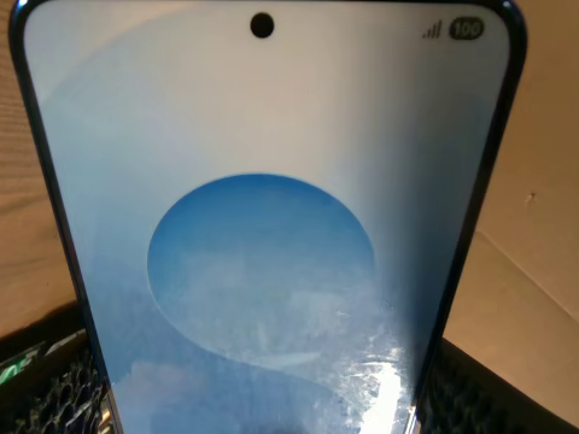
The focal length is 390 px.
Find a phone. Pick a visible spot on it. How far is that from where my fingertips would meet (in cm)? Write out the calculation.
Where the fingertips would meet: pixel (262, 356), depth ≈ 9.5 cm
Phone: pixel (267, 133), depth ≈ 6.3 cm
Ahead = object depth - fingertip depth = 6.3 - 9.5 = -3.2 cm
Right of the fingertips ≈ 0.1 cm
Down from the fingertips ≈ -4.7 cm
Straight-line distance = √(ahead² + right² + down²) = √((-3.2)² + 0.1² + (-4.7)²) = 5.7 cm
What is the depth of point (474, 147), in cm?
6.2
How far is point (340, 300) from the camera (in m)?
0.076
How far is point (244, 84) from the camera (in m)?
0.060
